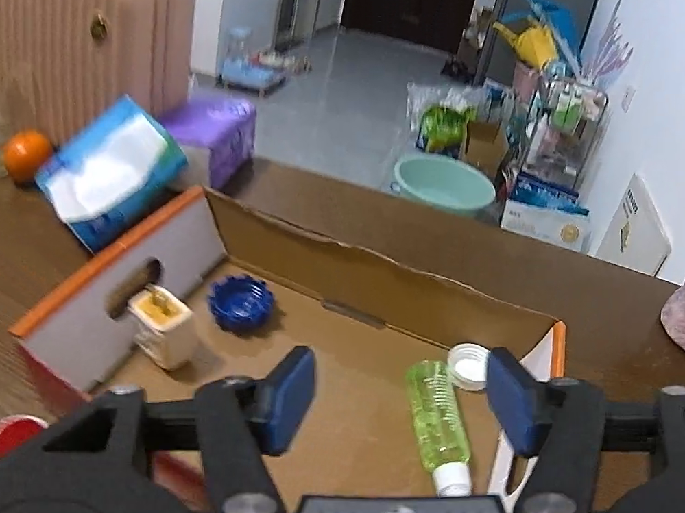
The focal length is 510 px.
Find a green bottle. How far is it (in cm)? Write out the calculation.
Position in the image: (438, 410)
Edges: (415, 434), (464, 423)
Apparent span = √((464 − 415)² + (434 − 423)²) = 50 px
True span ≈ 3.5 cm
Distance from the camera = focal length × true span ÷ apparent span = 510 × 3.5 ÷ 50 = 35.7 cm
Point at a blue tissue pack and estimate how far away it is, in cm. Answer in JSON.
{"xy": [112, 173], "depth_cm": 41.2}
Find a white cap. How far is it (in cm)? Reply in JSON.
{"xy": [470, 363], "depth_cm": 40.0}
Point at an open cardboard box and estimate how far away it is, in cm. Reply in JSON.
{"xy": [330, 249], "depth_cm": 41.6}
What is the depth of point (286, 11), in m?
3.52
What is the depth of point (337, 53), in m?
3.91
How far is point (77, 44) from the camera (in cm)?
44.9
